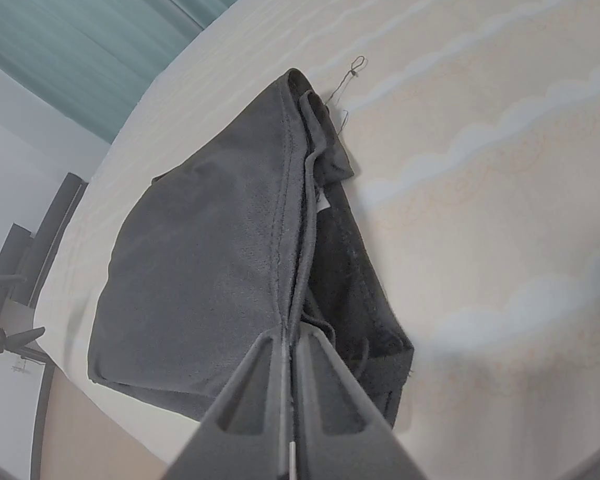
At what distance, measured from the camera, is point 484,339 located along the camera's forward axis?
0.085 meters

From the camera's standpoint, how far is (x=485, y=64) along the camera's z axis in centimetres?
11.6

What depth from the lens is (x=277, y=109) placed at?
162 millimetres

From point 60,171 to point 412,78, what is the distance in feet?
9.121

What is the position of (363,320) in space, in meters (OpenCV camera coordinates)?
(0.026, 0.033, 0.109)

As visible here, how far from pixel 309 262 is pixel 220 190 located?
91 mm

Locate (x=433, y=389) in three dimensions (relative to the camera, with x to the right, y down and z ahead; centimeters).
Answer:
(4.8, 5.5, 8.9)

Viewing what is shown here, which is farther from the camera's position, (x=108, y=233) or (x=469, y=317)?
(x=108, y=233)

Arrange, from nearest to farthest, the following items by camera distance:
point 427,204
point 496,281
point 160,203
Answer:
point 496,281
point 427,204
point 160,203

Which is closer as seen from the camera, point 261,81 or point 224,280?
point 224,280

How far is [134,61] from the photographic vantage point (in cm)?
145.6

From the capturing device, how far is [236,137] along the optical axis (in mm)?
183

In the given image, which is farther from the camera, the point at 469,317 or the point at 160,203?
the point at 160,203

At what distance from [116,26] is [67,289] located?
5.842ft

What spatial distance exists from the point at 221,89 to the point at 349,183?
324 mm

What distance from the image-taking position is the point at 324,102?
0.193 m

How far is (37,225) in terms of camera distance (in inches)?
66.87

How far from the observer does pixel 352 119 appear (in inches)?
6.57

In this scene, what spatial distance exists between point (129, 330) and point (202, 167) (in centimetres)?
13.7

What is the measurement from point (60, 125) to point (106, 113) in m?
0.487

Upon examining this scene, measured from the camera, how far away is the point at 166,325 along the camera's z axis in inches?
6.14

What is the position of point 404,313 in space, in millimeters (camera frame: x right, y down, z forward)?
(42, 30, 106)

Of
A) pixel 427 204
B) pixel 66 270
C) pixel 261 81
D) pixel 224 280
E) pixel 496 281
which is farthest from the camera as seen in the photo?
pixel 66 270
